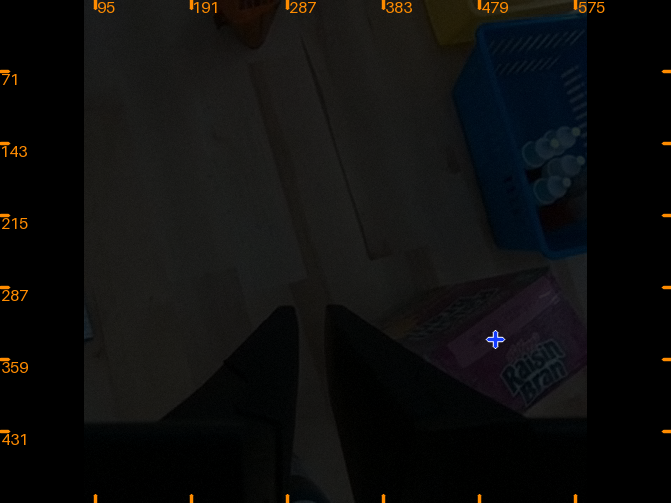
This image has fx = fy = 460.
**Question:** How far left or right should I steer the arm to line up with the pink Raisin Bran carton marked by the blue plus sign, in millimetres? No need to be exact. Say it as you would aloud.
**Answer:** Right: seventy-five millimetres

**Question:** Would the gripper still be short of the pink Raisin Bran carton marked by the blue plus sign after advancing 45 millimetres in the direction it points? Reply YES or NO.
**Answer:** YES

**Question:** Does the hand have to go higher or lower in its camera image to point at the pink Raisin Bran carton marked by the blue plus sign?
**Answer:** Down

